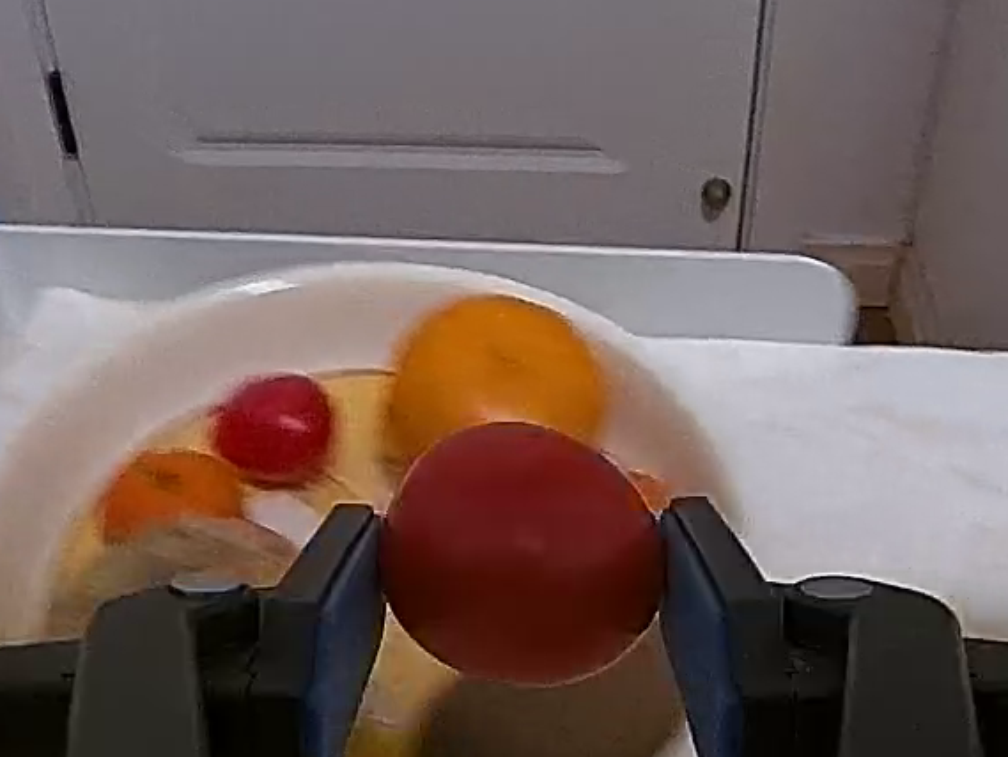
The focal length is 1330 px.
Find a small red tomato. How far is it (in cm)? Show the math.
Position in the image: (273, 428)
Edges: (213, 430), (333, 430)
Span in the image = 333 − 213 = 120 px
Real span ≈ 3.3 cm
Distance = focal length × real span / span in the image = 1330 × 3.3 / 120 = 36.6 cm
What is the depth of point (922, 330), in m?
1.385
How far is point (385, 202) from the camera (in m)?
1.472
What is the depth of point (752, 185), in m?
1.430
